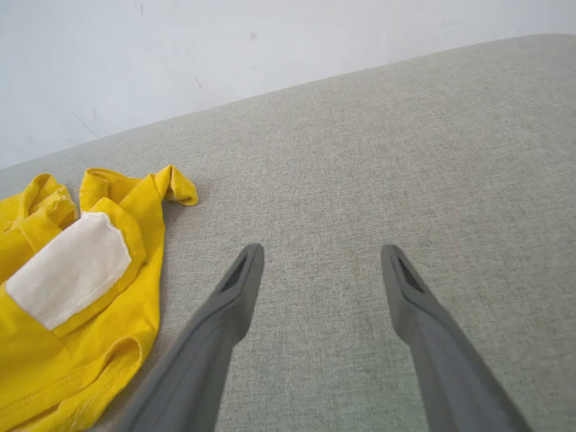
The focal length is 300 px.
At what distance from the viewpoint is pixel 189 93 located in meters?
0.567

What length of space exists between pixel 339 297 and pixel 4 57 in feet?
2.379

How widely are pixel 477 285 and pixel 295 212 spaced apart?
0.112 m

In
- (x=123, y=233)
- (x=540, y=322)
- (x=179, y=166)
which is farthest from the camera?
(x=179, y=166)

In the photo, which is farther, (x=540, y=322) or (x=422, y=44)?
(x=422, y=44)

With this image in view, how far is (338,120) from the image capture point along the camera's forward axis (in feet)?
0.872

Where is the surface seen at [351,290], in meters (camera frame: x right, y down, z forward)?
(0.033, 0.038, 0.149)

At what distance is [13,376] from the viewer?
0.161m

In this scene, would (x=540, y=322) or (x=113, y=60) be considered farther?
(x=113, y=60)

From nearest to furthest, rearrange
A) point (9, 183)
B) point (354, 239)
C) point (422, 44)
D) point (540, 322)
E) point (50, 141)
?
1. point (540, 322)
2. point (354, 239)
3. point (9, 183)
4. point (422, 44)
5. point (50, 141)

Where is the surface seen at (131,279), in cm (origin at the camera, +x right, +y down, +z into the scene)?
(-9.5, 3.9, 19.2)

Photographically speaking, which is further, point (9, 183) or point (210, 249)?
point (9, 183)

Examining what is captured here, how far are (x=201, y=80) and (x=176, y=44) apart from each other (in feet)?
0.215

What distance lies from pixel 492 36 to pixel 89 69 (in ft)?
2.275

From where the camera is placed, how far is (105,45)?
0.518 metres

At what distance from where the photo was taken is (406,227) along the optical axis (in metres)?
0.163

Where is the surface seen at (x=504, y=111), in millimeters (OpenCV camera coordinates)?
(169, -82, 211)

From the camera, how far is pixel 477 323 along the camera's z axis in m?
0.122

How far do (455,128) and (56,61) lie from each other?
0.654m

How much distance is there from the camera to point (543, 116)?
0.196m

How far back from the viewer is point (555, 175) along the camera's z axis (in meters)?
0.158

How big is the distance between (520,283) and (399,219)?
0.067 meters

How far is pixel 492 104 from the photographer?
222 mm
